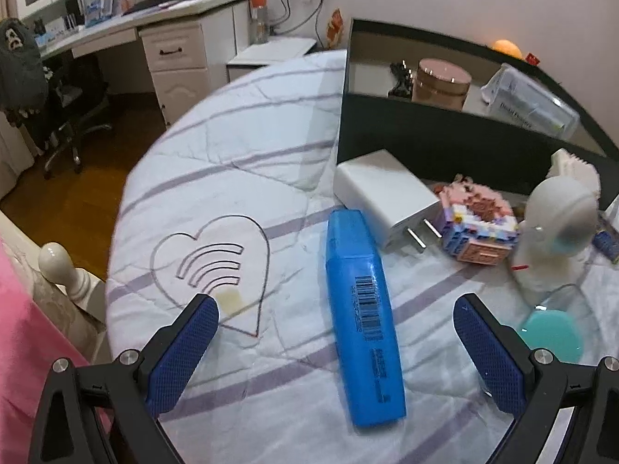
In the picture, is moving to the pink jar from the centre a move towards or away from the left edge? -> Away from
Going from the bottom of the image toward the top, which do you get to later: the white plug adapter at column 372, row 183 or the pink jar? -> The pink jar
